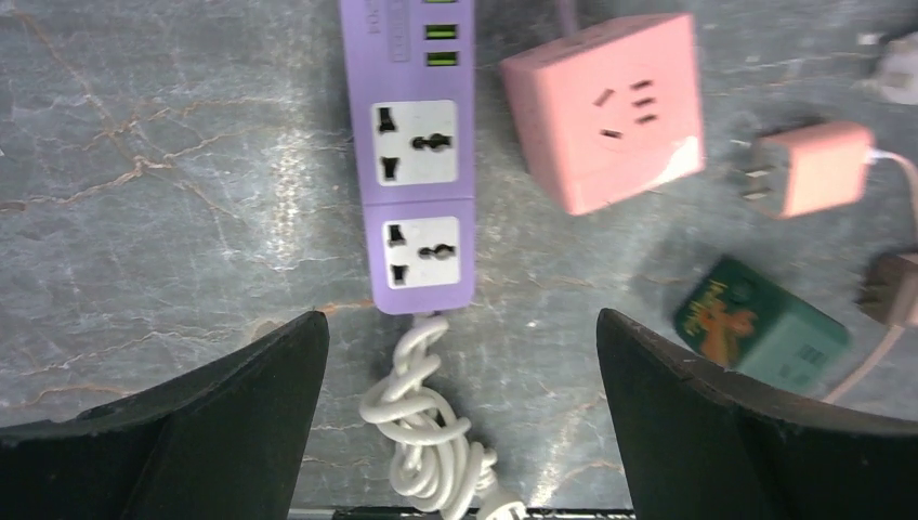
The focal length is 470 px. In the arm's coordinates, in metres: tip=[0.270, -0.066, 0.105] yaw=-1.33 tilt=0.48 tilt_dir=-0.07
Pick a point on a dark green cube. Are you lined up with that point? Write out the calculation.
Dark green cube: at (744, 322)
Spot straight below the gripper: (437, 241)
Gap right in the image ≈ 0.162 m
Gap up in the image ≈ -0.053 m
Image right, in the arm's axes = (cos(yaw), sin(yaw)) = (cos(-1.33), sin(-1.33)) = (0.238, -0.971)
Image up, in the arm's axes = (-sin(yaw), cos(yaw)) = (0.971, 0.238)
Move = gap right · image right + gap up · image up = 0.162 · (0.238, -0.971) + (-0.053) · (0.971, 0.238) = (-0.013, -0.170) m
Target = tip + move = (0.270, -0.066) + (-0.013, -0.170) = (0.257, -0.236) m
Length of the move = √((-0.013)² + (-0.170)²) = 0.170 m
Lined up (within 0.02 m)? 0.170 ≥ 0.02, so no
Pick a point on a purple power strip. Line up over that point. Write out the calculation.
Purple power strip: at (409, 37)
Spot straight below the gripper: (437, 241)
Gap right in the image ≈ -0.008 m
Gap up in the image ≈ 0.083 m
Image right, in the arm's axes = (cos(yaw), sin(yaw)) = (cos(-1.33), sin(-1.33)) = (0.238, -0.971)
Image up, in the arm's axes = (-sin(yaw), cos(yaw)) = (0.971, 0.238)
Move = gap right · image right + gap up · image up = -0.008 · (0.238, -0.971) + 0.083 · (0.971, 0.238) = (0.079, 0.028) m
Target = tip + move = (0.270, -0.066) + (0.079, 0.028) = (0.349, -0.038) m
Length of the move = √(0.079² + 0.028²) = 0.084 m
Lined up already (within 0.02 m)? 0.084 ≥ 0.02, so no
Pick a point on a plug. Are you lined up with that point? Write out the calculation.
Plug: at (808, 176)
Spot straight below the gripper: (437, 241)
Gap right in the image ≈ 0.188 m
Gap up in the image ≈ 0.022 m
Image right, in the arm's axes = (cos(yaw), sin(yaw)) = (cos(-1.33), sin(-1.33)) = (0.238, -0.971)
Image up, in the arm's axes = (-sin(yaw), cos(yaw)) = (0.971, 0.238)
Move = gap right · image right + gap up · image up = 0.188 · (0.238, -0.971) + 0.022 · (0.971, 0.238) = (0.066, -0.177) m
Target = tip + move = (0.270, -0.066) + (0.066, -0.177) = (0.336, -0.243) m
Length of the move = √(0.066² + (-0.177)²) = 0.189 m
Lined up (within 0.02 m)? 0.189 ≥ 0.02, so no
